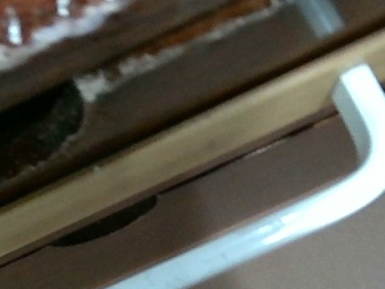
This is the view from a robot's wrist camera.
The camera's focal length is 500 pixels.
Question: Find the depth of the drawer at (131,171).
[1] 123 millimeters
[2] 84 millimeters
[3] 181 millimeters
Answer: [1] 123 millimeters

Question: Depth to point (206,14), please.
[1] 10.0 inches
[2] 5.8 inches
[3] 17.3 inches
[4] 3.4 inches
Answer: [4] 3.4 inches

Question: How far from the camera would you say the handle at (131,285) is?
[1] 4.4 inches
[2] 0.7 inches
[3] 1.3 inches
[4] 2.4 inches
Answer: [1] 4.4 inches

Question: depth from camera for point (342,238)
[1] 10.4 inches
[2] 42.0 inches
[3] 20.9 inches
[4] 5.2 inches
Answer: [1] 10.4 inches

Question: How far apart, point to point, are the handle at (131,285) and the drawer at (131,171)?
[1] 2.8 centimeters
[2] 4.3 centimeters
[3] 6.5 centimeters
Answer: [1] 2.8 centimeters

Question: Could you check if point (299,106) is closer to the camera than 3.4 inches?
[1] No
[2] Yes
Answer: [1] No

